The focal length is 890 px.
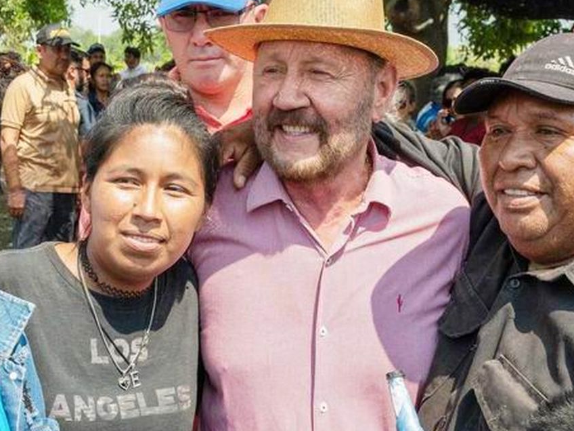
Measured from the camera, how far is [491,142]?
2.07 meters

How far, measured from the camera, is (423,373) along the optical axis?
2275mm

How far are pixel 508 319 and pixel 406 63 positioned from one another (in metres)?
0.87

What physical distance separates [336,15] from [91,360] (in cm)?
110

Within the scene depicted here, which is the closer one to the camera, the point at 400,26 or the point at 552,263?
the point at 552,263

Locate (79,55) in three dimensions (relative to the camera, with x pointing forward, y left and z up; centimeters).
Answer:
(1272, 301, 231)

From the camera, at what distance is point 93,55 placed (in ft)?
47.4

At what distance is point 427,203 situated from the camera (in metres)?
2.45

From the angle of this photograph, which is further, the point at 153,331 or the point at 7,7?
the point at 7,7

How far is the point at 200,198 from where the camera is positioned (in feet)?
7.28

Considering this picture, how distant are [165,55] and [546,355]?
2234 centimetres

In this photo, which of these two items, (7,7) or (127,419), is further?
(7,7)

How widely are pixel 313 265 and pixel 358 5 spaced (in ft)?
2.37

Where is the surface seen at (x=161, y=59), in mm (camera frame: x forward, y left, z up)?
(24881, 3548, 4409)

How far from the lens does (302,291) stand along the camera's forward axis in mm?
2329

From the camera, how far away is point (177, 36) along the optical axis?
3.10 meters

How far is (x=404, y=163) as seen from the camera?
263 centimetres

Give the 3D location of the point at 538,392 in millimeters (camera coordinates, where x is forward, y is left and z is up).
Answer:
(1847, -514, -360)

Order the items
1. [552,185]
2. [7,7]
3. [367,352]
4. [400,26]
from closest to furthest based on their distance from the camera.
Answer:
[552,185], [367,352], [400,26], [7,7]

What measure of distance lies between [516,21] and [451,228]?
7.03 m

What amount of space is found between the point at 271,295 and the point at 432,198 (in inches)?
20.8

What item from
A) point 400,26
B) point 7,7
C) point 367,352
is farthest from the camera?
point 7,7

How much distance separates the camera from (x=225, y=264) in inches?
94.1
